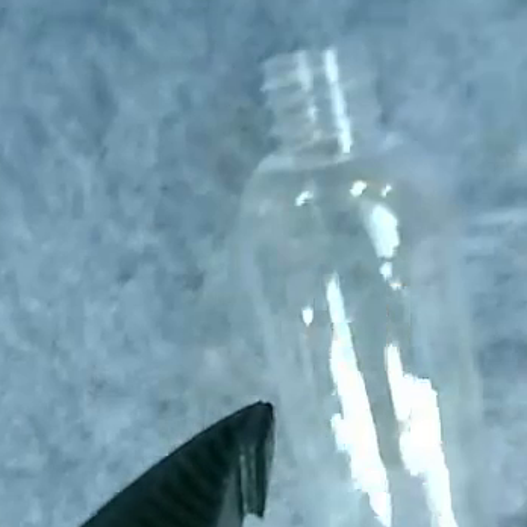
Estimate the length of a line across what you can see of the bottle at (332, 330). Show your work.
Actual size: about 4.8 cm
Edge pixels: (263, 342), (461, 309)
Size in the image = sqrt((461 - 263)^2 + (342 - 309)^2) = 201 px
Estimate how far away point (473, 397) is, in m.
0.17
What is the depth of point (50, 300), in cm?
16.5
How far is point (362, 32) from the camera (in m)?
0.14
